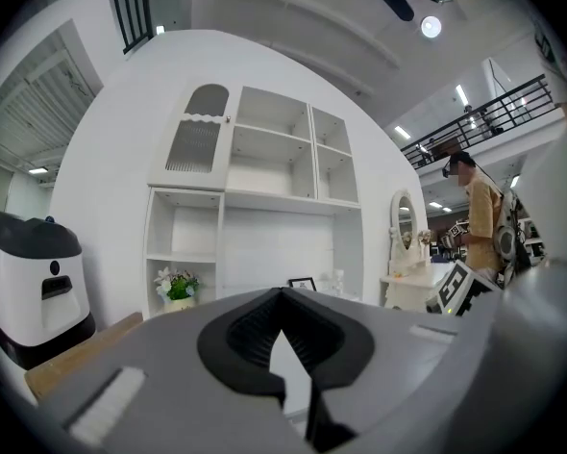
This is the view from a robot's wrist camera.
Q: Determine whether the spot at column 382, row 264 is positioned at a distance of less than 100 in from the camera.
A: yes
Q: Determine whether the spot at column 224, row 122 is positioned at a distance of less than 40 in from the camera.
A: yes
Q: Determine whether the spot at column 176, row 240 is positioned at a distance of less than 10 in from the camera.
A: no
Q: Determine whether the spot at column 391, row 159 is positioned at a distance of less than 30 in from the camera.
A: no
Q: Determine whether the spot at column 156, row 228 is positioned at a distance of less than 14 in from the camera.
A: no
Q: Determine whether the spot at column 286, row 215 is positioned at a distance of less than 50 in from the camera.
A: yes
